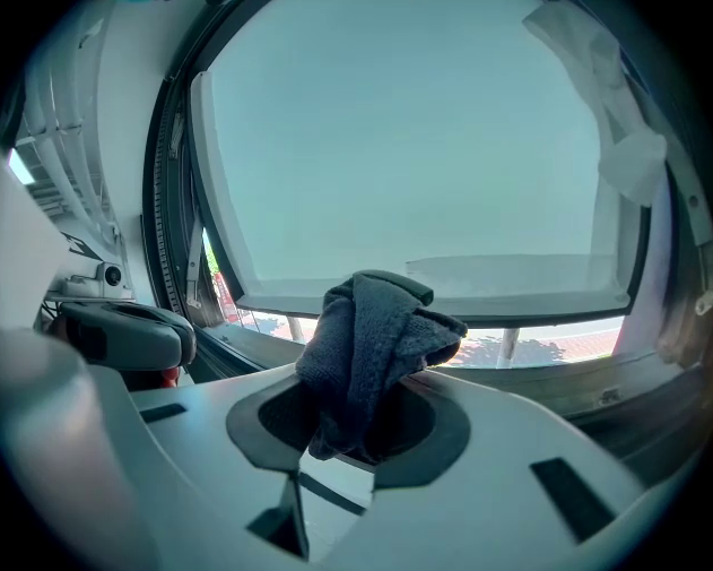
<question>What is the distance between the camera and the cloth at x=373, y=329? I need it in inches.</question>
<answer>The depth is 3 inches.</answer>
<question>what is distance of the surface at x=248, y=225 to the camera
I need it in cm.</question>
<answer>I'd say 34 centimeters.</answer>
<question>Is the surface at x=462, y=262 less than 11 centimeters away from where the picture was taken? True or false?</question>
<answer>false</answer>
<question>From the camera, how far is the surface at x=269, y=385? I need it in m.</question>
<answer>Roughly 0.06 meters.</answer>
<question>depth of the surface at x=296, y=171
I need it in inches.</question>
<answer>It's 9 inches away.</answer>
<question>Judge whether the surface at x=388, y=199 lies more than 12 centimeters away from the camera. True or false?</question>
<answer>true</answer>
